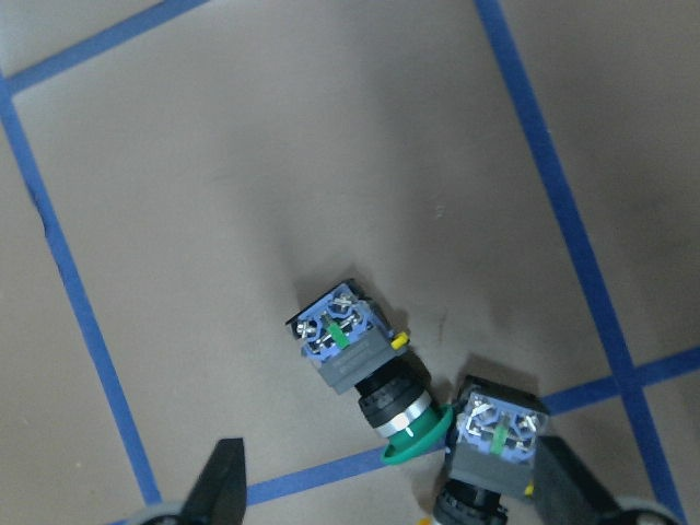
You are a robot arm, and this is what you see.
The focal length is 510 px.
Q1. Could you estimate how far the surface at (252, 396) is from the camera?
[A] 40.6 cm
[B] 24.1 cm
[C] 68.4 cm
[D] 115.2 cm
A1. B

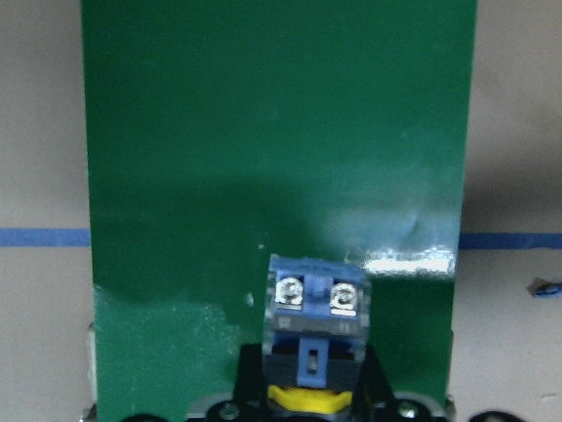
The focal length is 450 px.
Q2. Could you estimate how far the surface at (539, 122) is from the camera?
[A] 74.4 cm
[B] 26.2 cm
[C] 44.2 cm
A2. B

